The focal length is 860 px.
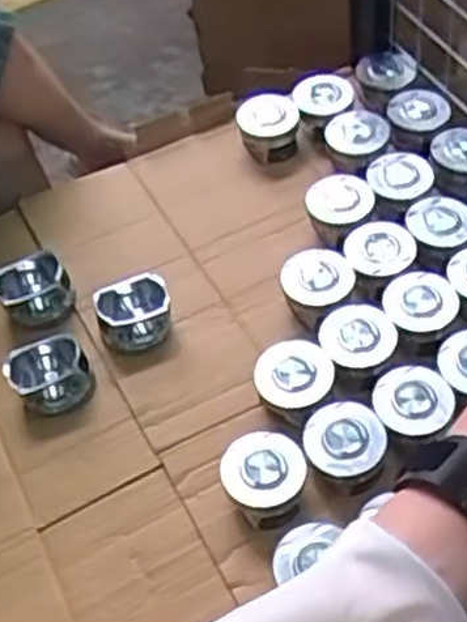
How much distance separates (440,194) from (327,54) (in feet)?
1.716

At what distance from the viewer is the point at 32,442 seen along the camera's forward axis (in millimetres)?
849

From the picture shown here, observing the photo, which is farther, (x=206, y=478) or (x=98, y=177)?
(x=98, y=177)

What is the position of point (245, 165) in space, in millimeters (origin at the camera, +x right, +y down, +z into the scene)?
(16, -176, 1053)

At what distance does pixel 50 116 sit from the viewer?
1.059 meters

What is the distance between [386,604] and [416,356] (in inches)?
20.11

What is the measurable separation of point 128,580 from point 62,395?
0.657 feet

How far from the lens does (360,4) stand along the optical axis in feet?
3.367

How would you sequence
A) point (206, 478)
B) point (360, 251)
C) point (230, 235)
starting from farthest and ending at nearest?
point (230, 235) → point (360, 251) → point (206, 478)

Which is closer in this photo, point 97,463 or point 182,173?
point 97,463

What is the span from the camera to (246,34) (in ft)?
4.206

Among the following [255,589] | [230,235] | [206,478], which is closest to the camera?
[255,589]

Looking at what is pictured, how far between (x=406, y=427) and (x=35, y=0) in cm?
140.4

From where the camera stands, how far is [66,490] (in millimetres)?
823

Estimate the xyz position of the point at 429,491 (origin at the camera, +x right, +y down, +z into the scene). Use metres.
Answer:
(0.087, 0.081, 0.371)

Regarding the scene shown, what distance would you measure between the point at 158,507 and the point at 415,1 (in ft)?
2.168

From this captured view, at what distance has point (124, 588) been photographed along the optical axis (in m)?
0.759

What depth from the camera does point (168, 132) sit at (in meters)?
1.100

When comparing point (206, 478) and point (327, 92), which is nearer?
point (206, 478)

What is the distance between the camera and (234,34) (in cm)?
127.5

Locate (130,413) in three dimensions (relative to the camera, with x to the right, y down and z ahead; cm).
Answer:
(-10.2, 10.3, 85.8)

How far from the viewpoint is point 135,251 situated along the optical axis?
3.205ft

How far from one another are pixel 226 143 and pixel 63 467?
458mm
